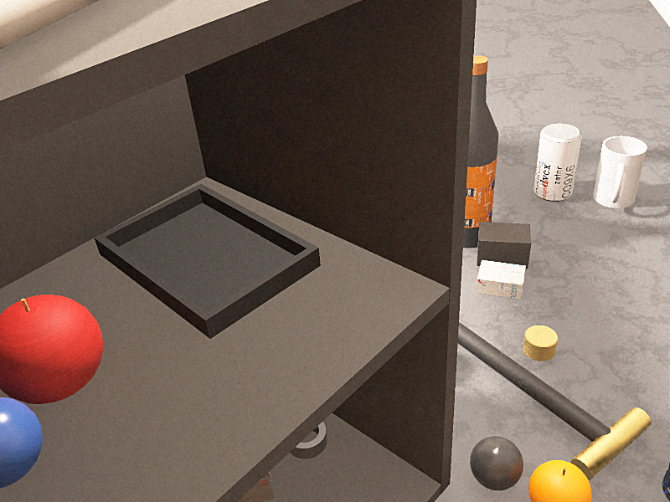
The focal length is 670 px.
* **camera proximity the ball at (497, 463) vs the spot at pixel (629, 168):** the ball at (497, 463)
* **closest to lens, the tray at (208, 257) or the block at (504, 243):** the tray
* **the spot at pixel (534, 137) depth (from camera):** 137.2 centimeters
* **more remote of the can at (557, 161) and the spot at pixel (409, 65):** the can at (557, 161)
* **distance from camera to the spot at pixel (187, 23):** 28.4 centimeters
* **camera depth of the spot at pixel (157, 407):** 47.8 centimeters
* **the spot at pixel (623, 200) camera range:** 114.0 centimeters
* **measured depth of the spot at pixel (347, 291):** 56.6 centimeters
